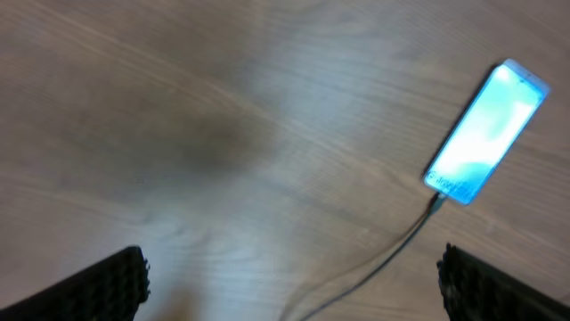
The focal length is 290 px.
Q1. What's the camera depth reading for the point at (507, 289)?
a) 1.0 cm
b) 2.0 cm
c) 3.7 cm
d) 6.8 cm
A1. d

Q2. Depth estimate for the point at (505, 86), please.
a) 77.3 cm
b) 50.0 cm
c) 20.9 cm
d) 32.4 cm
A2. d

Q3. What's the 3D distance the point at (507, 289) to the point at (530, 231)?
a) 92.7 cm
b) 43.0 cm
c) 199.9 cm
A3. b

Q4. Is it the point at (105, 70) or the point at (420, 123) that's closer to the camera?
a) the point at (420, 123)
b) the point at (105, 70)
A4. b

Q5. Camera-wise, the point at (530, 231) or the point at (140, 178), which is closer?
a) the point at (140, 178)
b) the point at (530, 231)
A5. a

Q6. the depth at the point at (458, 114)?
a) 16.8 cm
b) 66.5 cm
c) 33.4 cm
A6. c

